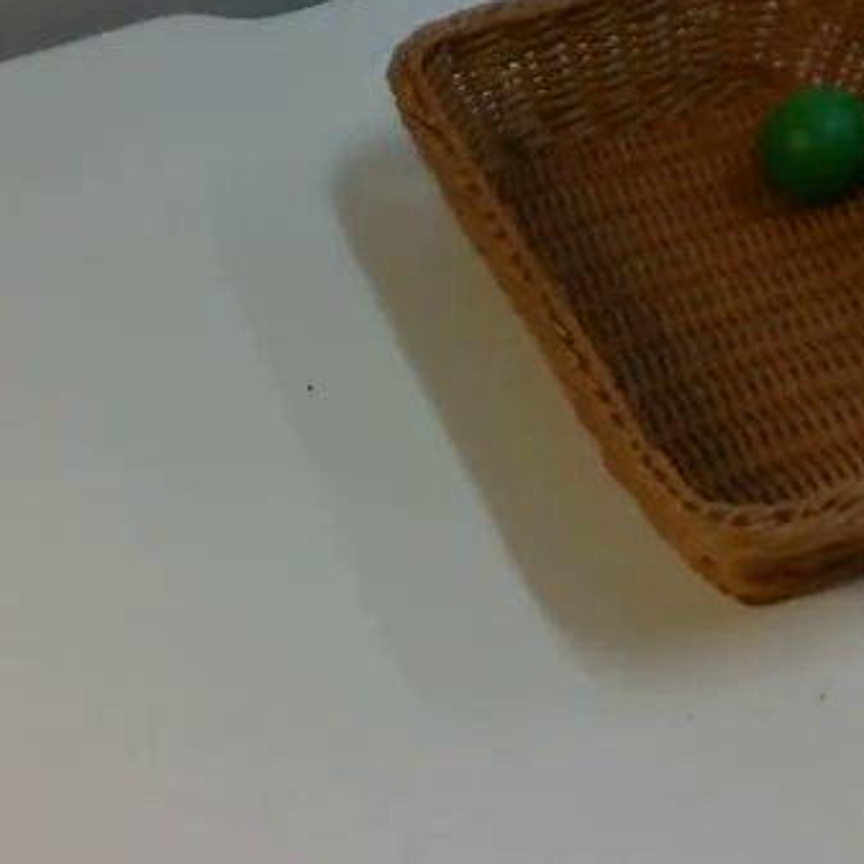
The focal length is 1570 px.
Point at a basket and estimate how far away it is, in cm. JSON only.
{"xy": [862, 380], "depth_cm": 56.0}
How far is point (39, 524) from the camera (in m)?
0.56
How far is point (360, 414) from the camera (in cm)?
58.4
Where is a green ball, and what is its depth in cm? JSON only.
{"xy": [824, 132], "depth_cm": 60.0}
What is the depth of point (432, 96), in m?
0.60
